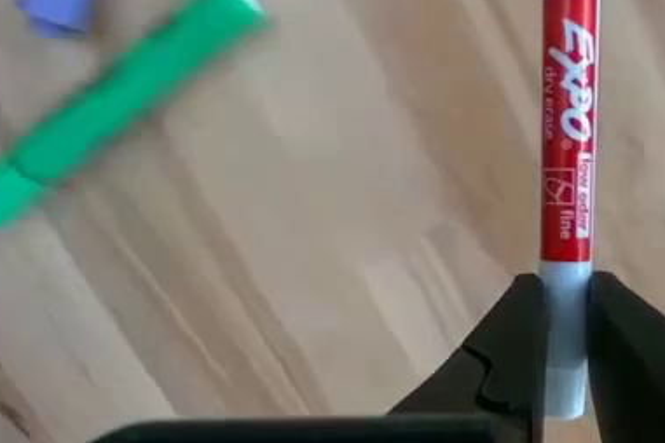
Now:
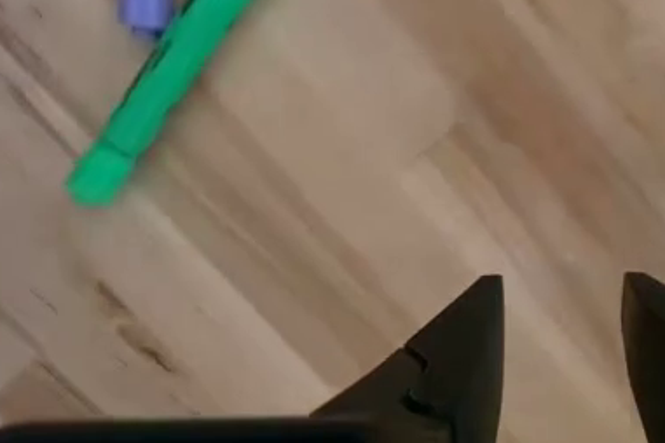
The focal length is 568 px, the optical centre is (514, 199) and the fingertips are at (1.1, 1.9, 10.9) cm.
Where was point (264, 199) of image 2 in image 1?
[195, 260]
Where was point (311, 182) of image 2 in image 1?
[257, 252]
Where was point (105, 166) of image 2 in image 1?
[6, 187]
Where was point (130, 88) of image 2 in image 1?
[60, 105]
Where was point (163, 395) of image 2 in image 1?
out of view
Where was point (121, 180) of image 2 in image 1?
[22, 206]
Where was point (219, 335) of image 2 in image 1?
[100, 402]
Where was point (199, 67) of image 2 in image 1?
[155, 100]
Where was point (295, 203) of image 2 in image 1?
[232, 270]
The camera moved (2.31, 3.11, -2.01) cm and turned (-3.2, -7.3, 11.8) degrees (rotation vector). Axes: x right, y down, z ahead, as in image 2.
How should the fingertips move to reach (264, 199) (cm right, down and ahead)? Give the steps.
Same point in image 1: (195, 260)
Lens distortion: small
Without the rotation = (195, 260) rotated by (3.2, 7.3, -11.8) degrees = (300, 278)
Disparity in y = 278 - 199 = 79 px
Pixels from centre = 278 - 199 = 79 px
Depth = (focal length * move down - pixels from centre * move ahead) / disparity = (568 * 3.11 - 79 * (-2.01)) / 79 = (1766.48 - (-158.79)) / 79 = 1925.27 / 79 = 24.4 cm
Right of the camera = (x - centre x) * depth / focal length = (264 - 514) * 24.4 / 568 = -10.7 cm
Down from the camera = (y - centre y) * depth / focal length = (199 - 199) * 24.4 / 568 = 0.0 cm
Offset = (right, down, depth) - fingertips = (-10.7, 0.0, 24.4) - (1.1, 1.9, 10.9) = (-11.8, -1.9, 13.5) cm
Would closing now pinch that exact spot? no
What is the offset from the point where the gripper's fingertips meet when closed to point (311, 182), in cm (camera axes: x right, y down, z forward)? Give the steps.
Same point in image 1: (257, 252)
Lens distortion: small
Without the rotation = (257, 252) rotated by (3.2, 7.3, -11.8) degrees = (353, 260)
Disparity in y = 260 - 182 = 78 px
Pixels from centre = 260 - 199 = 61 px
Depth = (focal length * move down - pixels from centre * move ahead) / disparity = (568 * 3.11 - 61 * (-2.01)) / 78 = (1766.48 - (-122.61)) / 78 = 1889.09 / 78 = 24.2 cm
Right of the camera = (x - centre x) * depth / focal length = (311 - 514) * 24.2 / 568 = -8.6 cm
Down from the camera = (y - centre y) * depth / focal length = (182 - 199) * 24.2 / 568 = -0.7 cm
Offset = (right, down, depth) - fingertips = (-8.6, -0.7, 24.2) - (1.1, 1.9, 10.9) = (-9.7, -2.6, 13.3) cm
Would closing now pinch that exact spot? no
